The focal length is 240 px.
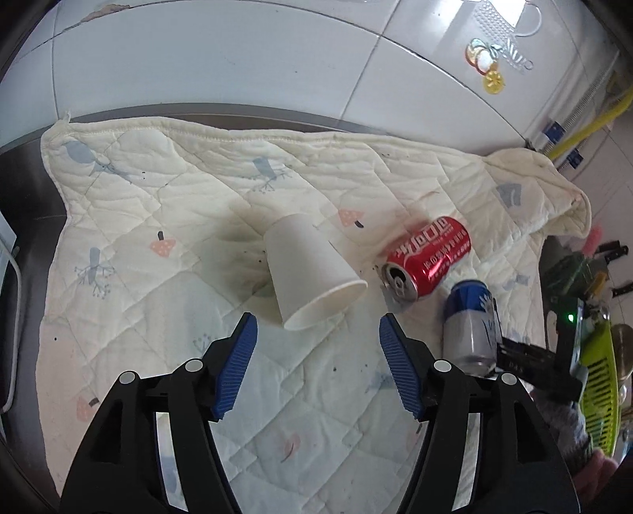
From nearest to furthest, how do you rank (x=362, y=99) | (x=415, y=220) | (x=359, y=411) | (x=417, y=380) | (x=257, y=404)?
(x=417, y=380) → (x=257, y=404) → (x=359, y=411) → (x=362, y=99) → (x=415, y=220)

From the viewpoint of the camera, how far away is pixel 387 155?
0.243 meters

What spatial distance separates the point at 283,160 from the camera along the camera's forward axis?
21.7 cm

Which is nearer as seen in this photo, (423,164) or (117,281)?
(117,281)

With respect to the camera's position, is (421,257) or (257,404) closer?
(257,404)

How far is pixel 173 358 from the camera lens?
0.523 feet

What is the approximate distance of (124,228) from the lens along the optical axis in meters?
0.195

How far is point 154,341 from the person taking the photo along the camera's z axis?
0.159 metres

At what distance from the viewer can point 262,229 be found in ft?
0.821

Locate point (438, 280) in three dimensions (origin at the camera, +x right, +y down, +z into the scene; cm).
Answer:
(12.4, 2.6, 23.2)

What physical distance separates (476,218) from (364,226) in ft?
0.569

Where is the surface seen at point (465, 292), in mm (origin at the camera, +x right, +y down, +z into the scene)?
(174, 44, 250)

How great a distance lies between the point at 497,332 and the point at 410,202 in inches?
7.72

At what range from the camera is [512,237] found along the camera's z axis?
0.275m

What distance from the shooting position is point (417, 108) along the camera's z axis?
230 mm

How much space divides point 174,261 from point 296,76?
8.21 inches

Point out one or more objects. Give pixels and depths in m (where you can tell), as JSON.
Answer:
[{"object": "white paper cup", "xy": [313, 273], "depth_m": 0.176}, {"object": "blue-and-silver can", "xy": [469, 324], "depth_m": 0.220}, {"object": "green dish rack", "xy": [597, 368]}, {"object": "red can", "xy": [429, 253], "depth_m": 0.232}, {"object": "cream quilted cloth", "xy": [166, 222], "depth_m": 0.214}]

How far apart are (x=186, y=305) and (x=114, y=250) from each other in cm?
10.3
